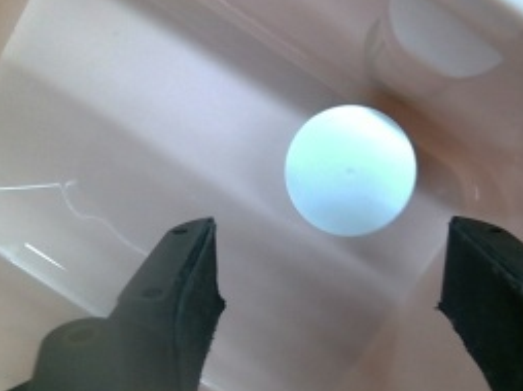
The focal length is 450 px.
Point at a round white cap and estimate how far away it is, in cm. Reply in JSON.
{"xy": [351, 169], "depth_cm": 13.7}
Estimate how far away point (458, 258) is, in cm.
9.6
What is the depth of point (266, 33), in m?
0.184
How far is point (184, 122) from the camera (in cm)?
19.3
